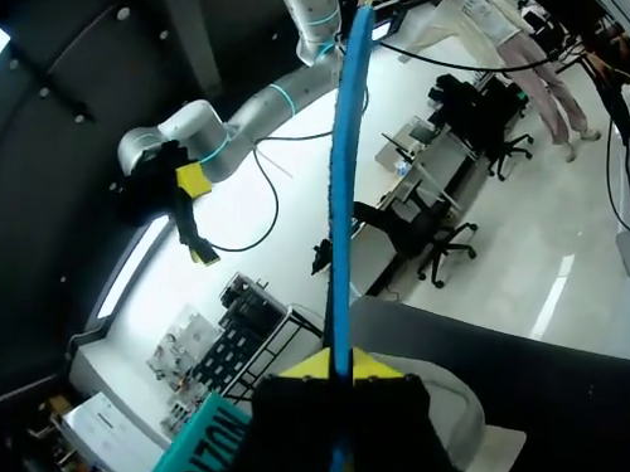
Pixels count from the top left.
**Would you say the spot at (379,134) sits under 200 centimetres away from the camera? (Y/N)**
N

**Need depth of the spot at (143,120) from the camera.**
247 centimetres

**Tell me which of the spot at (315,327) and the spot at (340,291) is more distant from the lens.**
The spot at (315,327)

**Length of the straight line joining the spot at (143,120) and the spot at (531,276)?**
386 centimetres

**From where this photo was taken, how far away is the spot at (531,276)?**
105 centimetres

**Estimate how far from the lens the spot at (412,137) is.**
291 centimetres

